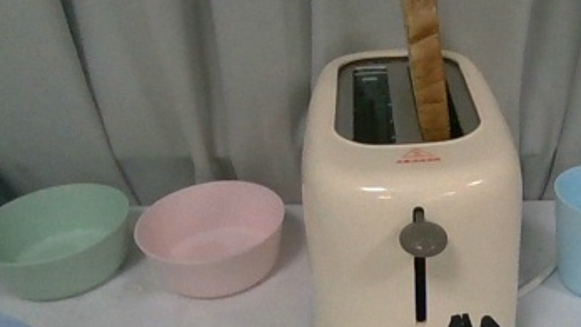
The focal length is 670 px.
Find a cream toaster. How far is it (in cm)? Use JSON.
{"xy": [411, 221], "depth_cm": 34.9}
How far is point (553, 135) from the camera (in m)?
0.573
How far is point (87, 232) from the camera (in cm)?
58.4
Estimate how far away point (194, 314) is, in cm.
49.9
